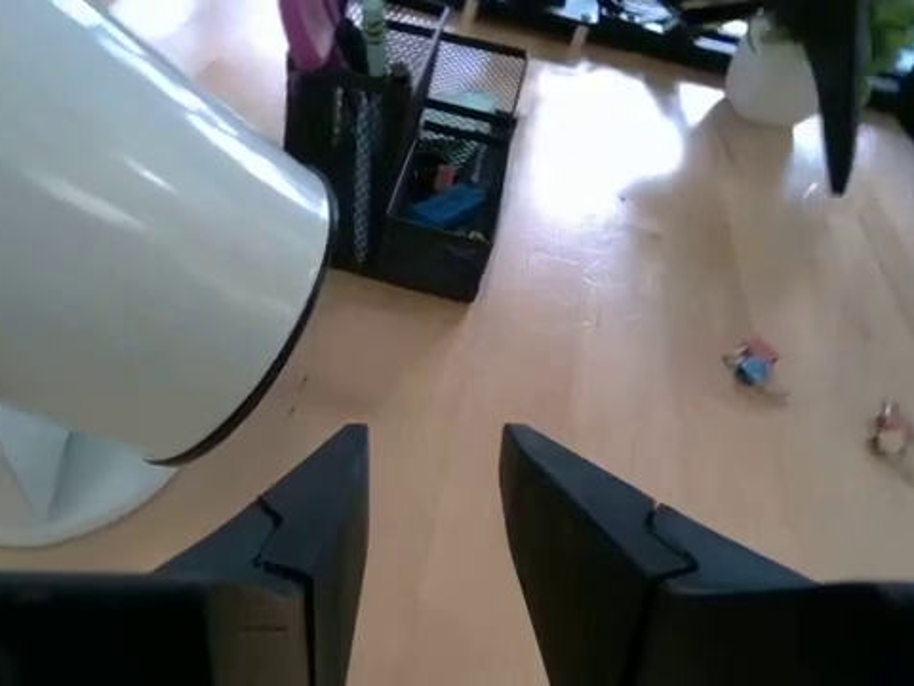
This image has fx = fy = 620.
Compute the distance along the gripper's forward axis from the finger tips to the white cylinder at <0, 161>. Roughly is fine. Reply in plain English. To be level with the white cylinder at <0, 161>, the gripper must still advance 3 centimeters.
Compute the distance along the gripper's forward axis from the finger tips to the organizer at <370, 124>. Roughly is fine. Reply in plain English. To be level with the organizer at <370, 124>, the gripper must still advance 19 centimeters.
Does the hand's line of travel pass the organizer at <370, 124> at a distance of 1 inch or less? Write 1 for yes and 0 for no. 0
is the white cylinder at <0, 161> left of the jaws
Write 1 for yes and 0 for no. 1
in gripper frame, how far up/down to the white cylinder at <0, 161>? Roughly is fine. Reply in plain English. In the gripper's own frame, the vertical correction needed to align with the white cylinder at <0, 161> is 5 centimeters up.
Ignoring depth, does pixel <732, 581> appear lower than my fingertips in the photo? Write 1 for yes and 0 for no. 1.
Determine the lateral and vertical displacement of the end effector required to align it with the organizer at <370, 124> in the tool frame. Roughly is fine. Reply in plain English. The alignment correction needed for the organizer at <370, 124> in gripper coordinates is 1 centimeter left and 6 centimeters up.
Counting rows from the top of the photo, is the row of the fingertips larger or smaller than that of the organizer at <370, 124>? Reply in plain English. The row number is larger for the fingertips.
